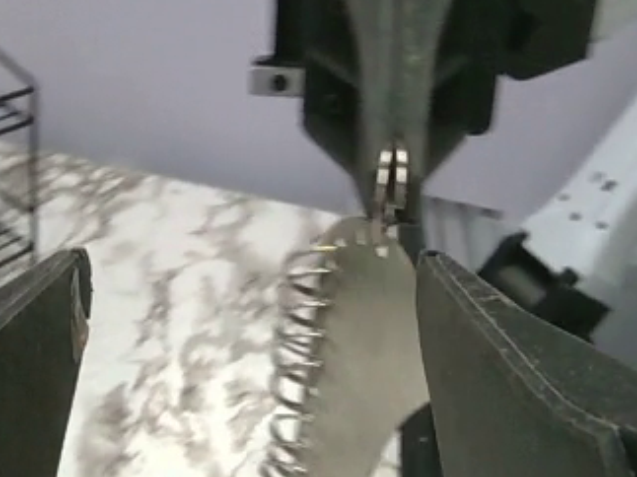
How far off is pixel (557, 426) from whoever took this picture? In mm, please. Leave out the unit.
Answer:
77
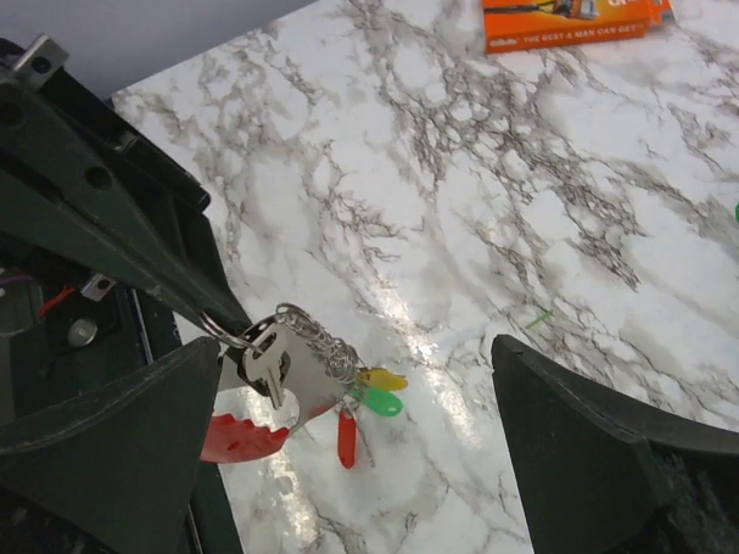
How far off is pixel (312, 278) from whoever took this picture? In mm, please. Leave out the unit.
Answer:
454
